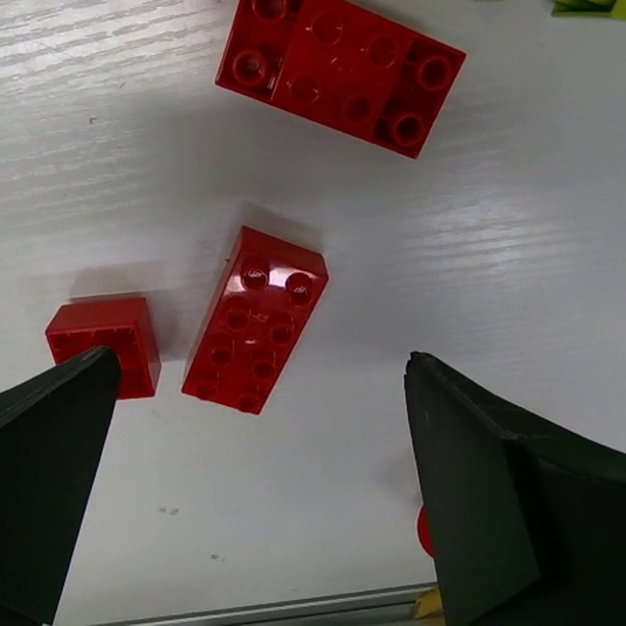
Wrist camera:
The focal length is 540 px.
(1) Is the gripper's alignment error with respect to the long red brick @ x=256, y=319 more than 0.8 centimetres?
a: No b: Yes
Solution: b
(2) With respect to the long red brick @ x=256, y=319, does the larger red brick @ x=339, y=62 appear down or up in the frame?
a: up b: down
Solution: a
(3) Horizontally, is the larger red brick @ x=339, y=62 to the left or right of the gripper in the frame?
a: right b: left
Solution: a
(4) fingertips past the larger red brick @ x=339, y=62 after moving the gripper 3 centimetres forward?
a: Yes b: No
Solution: b
